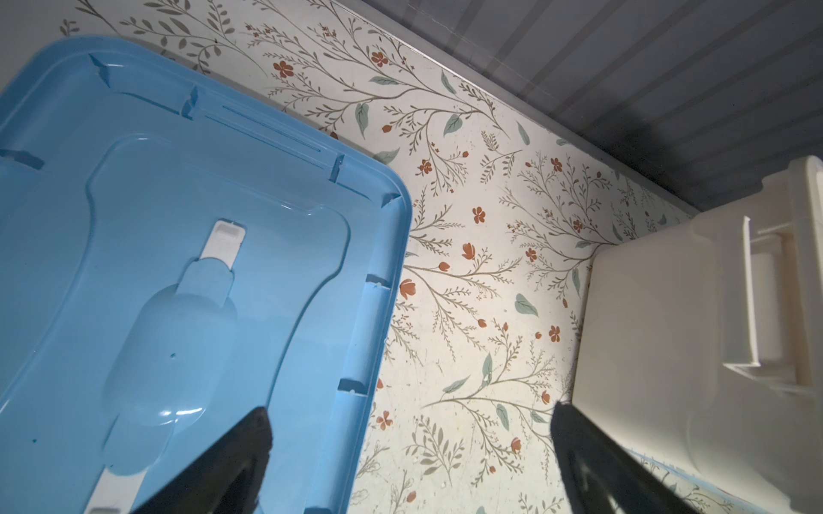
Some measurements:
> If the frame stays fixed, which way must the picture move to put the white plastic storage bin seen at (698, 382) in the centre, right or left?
left
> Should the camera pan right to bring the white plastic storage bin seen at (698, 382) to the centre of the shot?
yes
